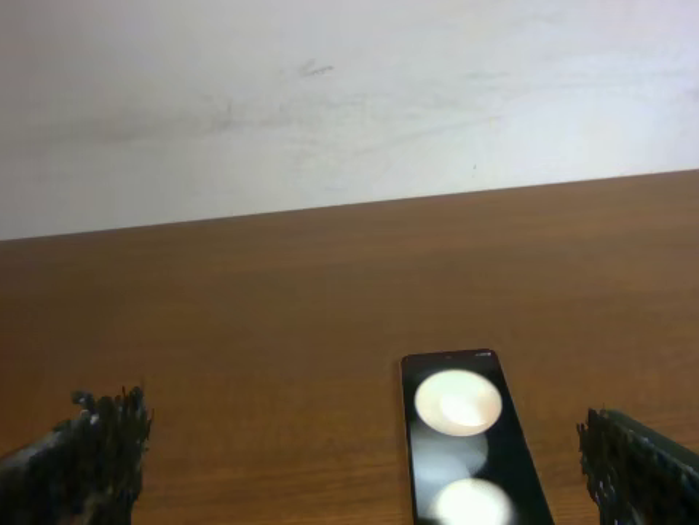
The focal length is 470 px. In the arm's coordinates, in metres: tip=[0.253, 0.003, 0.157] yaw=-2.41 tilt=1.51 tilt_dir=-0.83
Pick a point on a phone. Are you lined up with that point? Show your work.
Phone: at (471, 465)
Going straight down, the gripper lands: below the image
Gap right in the image ≈ 0.038 m
Gap up in the image ≈ 0.113 m
Image right, in the arm's axes = (cos(yaw), sin(yaw)) = (cos(-2.41), sin(-2.41)) = (-0.744, -0.668)
Image up, in the arm's axes = (-sin(yaw), cos(yaw)) = (0.668, -0.744)
Move = gap right × image right + gap up × image up = 0.038 × (-0.744, -0.668) + 0.113 × (0.668, -0.744) = (0.047, -0.109) m
Target = tip + move = (0.253, 0.003) + (0.047, -0.109) = (0.300, -0.106) m
Length of the move = √(0.047² + (-0.109)²) = 0.119 m
Lined up (within 0.02 m)? 0.119 ≥ 0.02, so no
